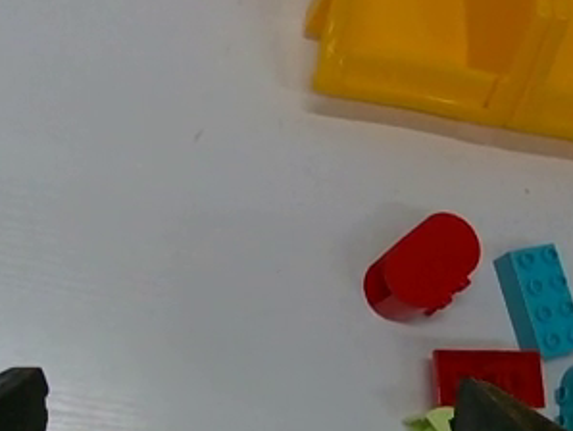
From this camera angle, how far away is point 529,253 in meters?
0.431

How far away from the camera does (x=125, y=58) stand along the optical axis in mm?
432

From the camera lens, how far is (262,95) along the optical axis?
0.447m

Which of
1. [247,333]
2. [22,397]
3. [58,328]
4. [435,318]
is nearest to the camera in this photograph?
[22,397]

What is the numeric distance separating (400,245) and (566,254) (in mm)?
127

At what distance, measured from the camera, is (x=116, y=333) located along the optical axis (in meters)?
0.375

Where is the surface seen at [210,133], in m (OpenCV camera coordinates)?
(-0.043, -0.045, 0.430)

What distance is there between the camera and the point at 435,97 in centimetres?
44.0

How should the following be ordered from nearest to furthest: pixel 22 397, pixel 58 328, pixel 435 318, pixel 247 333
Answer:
pixel 22 397 < pixel 58 328 < pixel 247 333 < pixel 435 318

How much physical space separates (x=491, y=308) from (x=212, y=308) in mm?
164

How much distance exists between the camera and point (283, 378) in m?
0.390

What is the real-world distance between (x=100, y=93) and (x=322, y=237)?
144 millimetres

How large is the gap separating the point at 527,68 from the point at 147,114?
0.698ft

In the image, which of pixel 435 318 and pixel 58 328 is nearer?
pixel 58 328

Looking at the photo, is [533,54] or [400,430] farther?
[533,54]

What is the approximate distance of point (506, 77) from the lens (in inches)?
17.18

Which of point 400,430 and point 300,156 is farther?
point 300,156

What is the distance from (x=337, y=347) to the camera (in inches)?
15.89

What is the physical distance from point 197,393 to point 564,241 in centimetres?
24.6

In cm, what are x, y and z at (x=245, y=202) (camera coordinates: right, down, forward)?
(-2.3, -0.6, 42.0)

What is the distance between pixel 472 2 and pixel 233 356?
0.276 meters

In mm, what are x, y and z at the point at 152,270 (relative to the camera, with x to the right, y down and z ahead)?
(-70, 29, 392)

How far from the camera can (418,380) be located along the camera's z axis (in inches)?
16.11
